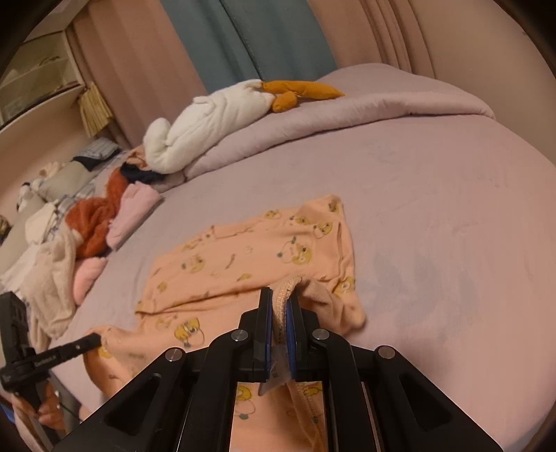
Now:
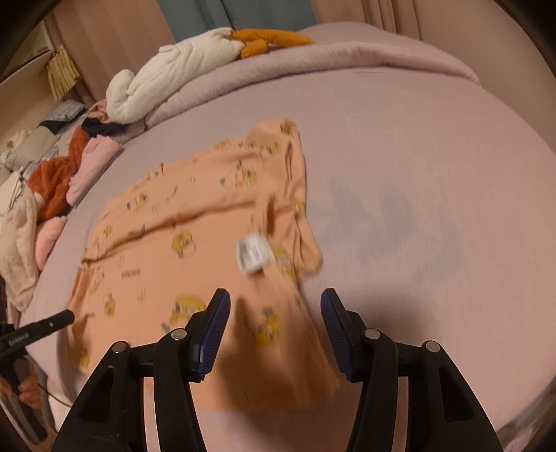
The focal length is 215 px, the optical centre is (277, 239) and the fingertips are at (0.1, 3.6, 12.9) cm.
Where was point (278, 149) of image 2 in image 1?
[330, 229]
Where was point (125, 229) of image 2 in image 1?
[185, 291]
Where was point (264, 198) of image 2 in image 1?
[321, 275]
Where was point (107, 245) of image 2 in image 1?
[166, 303]
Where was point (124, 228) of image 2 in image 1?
[182, 289]
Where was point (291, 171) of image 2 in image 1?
[342, 250]
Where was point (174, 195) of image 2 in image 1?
[232, 263]
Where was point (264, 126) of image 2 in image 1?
[313, 203]
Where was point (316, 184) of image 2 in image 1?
[362, 260]
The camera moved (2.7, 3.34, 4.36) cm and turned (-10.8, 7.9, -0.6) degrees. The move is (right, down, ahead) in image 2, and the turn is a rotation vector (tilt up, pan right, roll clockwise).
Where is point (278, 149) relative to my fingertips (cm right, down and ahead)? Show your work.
In image 1: (330, 229)
Lens distortion: too large to triangulate
Depth by eye ≈ 21.0 cm
Right of the camera ≈ 0.1 cm
Down from the camera ≈ -9.3 cm
From the fingertips = (right, down, depth) − fingertips = (0.1, -9.3, 21.0) − (0.1, 3.6, 12.9) = (0.0, -12.9, 8.1) cm
Between the fingers? no
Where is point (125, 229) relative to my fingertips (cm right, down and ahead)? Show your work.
In image 1: (185, 291)
Lens distortion: too large to triangulate
Depth by eye ≈ 23.7 cm
Right of the camera ≈ -20.5 cm
Down from the camera ≈ -1.3 cm
From the fingertips = (right, down, depth) − fingertips = (-20.5, -1.3, 23.7) − (0.1, 3.6, 12.9) = (-20.6, -4.9, 10.8) cm
Between the fingers? no
